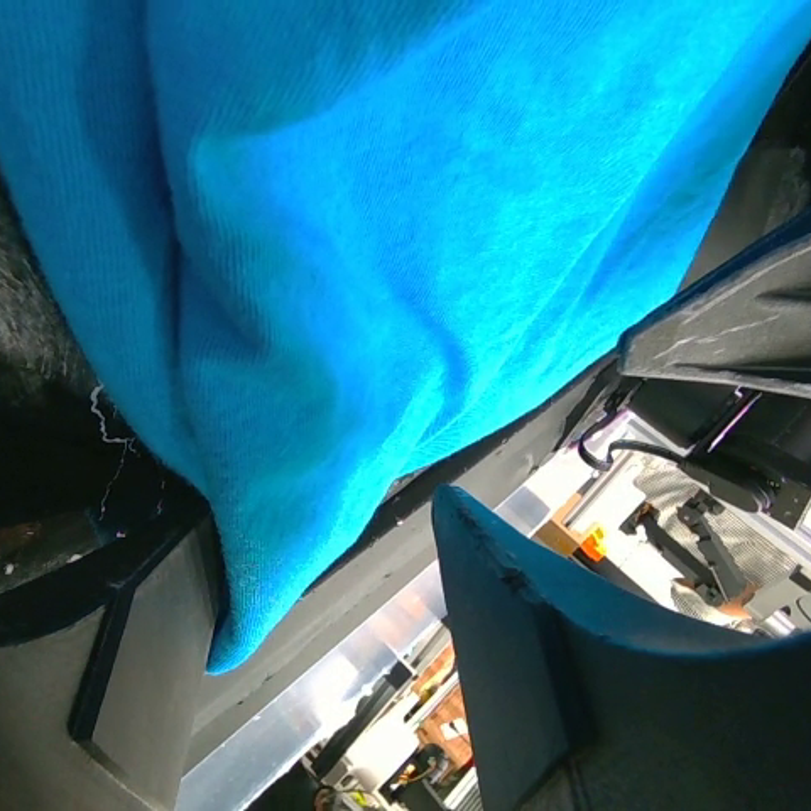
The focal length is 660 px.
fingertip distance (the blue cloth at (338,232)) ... 7.1 cm
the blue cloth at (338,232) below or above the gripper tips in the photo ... above
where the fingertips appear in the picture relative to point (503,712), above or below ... above
